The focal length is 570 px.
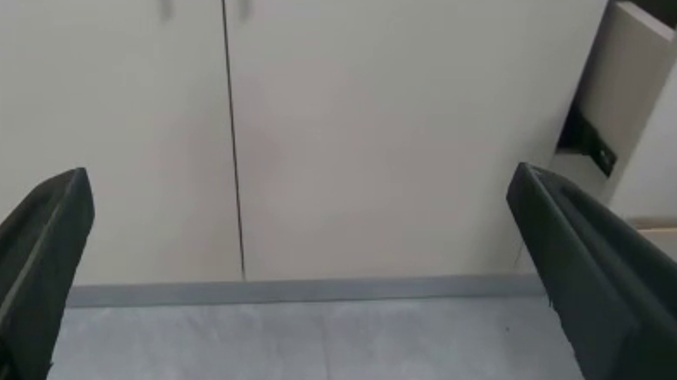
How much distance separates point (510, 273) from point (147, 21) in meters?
0.732

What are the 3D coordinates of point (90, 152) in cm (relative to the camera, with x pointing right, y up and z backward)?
(-31.6, 4.8, -68.2)

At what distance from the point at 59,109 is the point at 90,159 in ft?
0.260

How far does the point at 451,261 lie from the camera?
914 millimetres

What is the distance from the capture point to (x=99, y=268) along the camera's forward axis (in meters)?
0.817

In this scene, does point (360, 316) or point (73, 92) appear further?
point (360, 316)

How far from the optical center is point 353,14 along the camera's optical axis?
62.2 cm

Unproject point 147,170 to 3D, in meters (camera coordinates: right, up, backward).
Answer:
(-0.251, 0.027, -0.714)

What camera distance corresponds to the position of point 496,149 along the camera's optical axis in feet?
2.539

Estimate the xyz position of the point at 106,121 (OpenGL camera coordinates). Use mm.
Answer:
(-284, 85, -659)

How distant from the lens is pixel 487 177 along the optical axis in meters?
0.804

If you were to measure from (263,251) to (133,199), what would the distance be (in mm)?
211

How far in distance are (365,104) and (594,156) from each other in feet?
1.030

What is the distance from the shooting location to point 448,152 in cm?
76.7

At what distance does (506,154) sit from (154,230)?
0.499 metres

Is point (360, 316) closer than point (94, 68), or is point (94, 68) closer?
point (94, 68)

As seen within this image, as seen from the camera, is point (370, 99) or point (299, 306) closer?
point (370, 99)

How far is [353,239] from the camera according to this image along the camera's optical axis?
0.854 m

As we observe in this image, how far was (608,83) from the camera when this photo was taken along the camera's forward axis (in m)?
0.694

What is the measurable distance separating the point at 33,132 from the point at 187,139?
0.622 ft

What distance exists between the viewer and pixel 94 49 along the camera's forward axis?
0.598 metres
